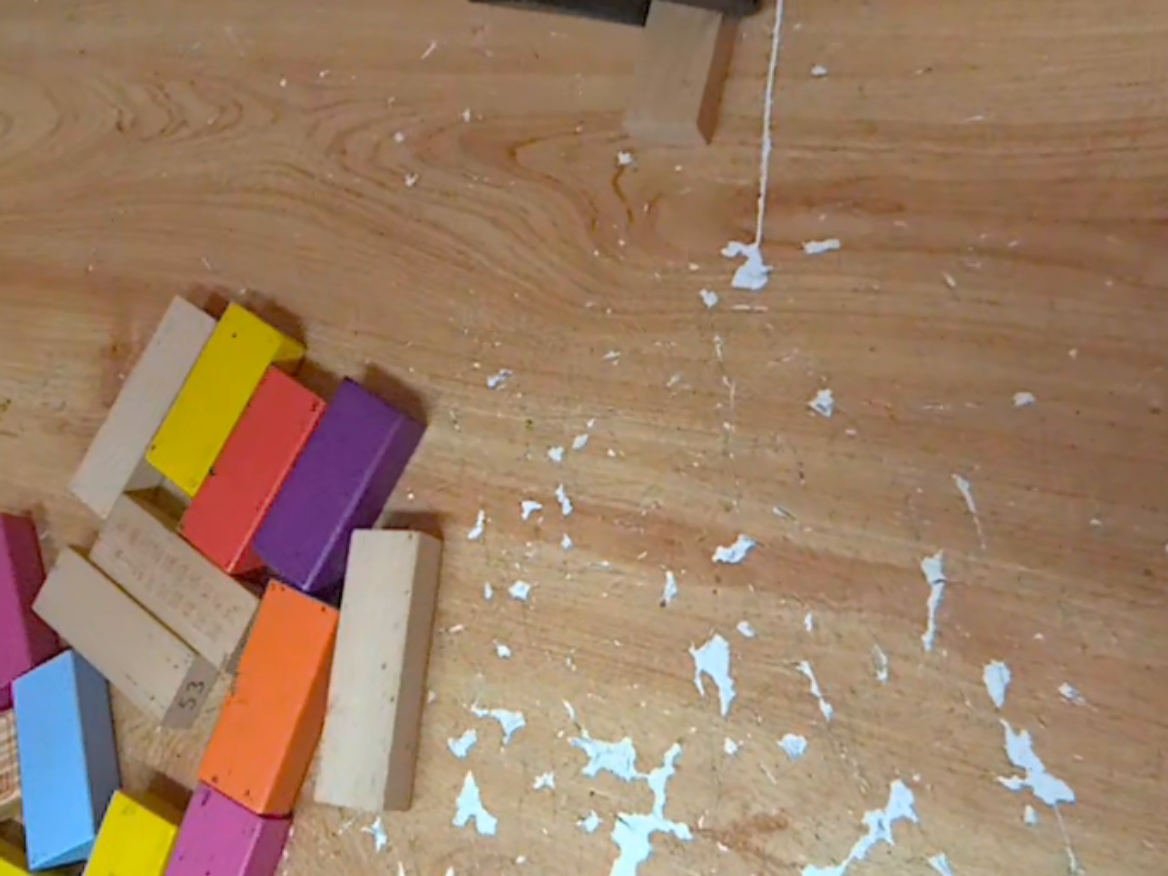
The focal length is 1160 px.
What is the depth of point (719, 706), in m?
0.31
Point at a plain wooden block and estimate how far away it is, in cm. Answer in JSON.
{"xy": [372, 727], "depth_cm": 33.5}
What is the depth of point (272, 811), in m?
0.34
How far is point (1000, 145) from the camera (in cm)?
31.2
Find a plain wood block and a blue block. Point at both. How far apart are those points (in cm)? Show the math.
Plain wood block: pixel (121, 448), depth ≈ 40.6 cm
Blue block: pixel (62, 706), depth ≈ 38.5 cm
Difference in the image plane ≈ 8.1 cm
Depth difference = 40.6 - 38.5 = 2.1 cm
Total distance = √(difference in the image plane² + depth difference²) = √(8.1² + 2.1²) = 8.4 cm
